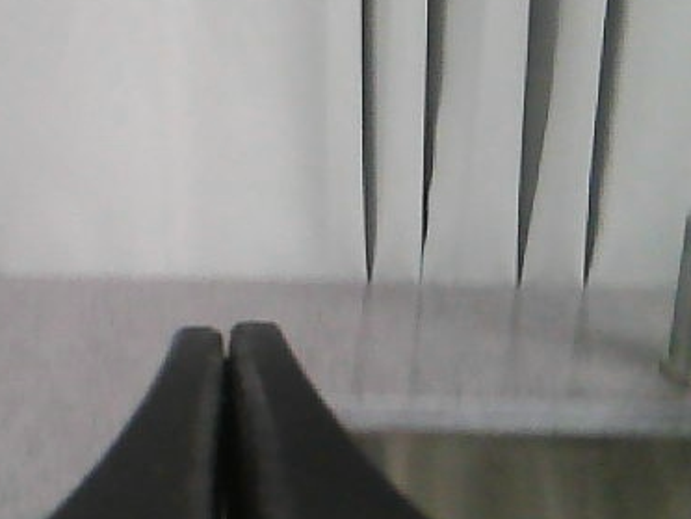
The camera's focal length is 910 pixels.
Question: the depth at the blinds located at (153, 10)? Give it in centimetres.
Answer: ~59.3 centimetres

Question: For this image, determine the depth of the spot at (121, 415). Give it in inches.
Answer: ~18.6 inches

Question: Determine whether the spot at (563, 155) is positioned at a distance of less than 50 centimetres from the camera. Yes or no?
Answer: No

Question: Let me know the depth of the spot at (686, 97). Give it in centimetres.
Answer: ~65.5 centimetres

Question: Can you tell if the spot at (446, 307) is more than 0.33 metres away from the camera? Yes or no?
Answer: Yes

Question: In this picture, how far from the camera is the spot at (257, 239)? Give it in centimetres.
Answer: ~65.4 centimetres

